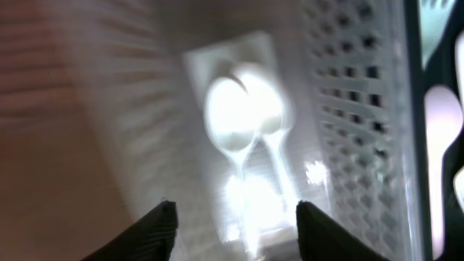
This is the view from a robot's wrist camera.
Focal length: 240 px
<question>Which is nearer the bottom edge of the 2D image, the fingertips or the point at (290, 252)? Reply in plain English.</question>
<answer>The point at (290, 252) is nearer the bottom of the 2D image than the fingertips.</answer>
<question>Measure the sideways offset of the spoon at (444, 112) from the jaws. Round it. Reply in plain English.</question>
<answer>I'd say 17 cm to the right.</answer>
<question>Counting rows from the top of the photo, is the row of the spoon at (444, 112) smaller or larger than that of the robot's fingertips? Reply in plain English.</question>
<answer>The row number is smaller for the spoon at (444, 112).</answer>
